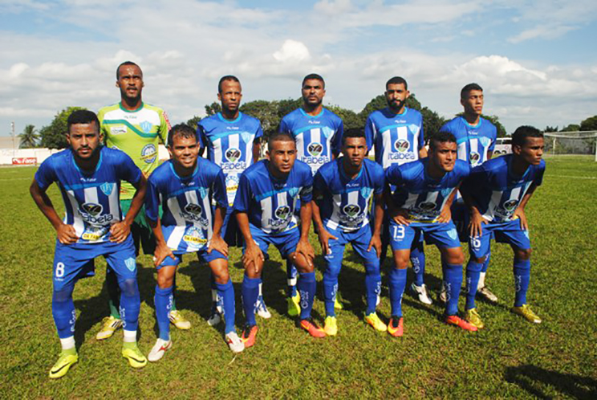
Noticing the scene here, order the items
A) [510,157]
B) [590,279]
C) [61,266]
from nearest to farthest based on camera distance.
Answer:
[61,266], [510,157], [590,279]

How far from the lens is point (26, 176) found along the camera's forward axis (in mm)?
30000

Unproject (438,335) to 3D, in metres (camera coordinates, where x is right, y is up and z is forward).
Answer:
(1.58, -1.52, 4.37)

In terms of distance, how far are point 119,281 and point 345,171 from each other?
8.82 feet

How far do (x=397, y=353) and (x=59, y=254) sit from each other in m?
3.55

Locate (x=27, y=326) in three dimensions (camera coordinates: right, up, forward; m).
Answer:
(-3.33, -1.56, 4.77)

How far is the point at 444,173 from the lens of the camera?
4.39 metres

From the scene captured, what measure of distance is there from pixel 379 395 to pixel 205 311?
2698 mm

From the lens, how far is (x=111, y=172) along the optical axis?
151 inches

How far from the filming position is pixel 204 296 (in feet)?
18.8

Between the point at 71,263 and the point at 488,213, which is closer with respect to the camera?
the point at 71,263

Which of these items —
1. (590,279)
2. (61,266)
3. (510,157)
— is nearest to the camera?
(61,266)

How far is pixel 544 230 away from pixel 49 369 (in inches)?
376

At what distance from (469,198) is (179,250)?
351cm

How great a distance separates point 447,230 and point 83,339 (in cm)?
444

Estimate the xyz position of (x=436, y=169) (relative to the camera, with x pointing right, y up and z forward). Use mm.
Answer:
(1553, 347, 4348)

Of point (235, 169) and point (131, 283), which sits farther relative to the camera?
point (235, 169)

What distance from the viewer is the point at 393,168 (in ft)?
14.9

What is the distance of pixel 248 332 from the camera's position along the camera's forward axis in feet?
14.2

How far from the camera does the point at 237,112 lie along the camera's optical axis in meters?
5.06

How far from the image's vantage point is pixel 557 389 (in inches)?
133

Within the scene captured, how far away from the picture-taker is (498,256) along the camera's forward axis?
7.09 meters
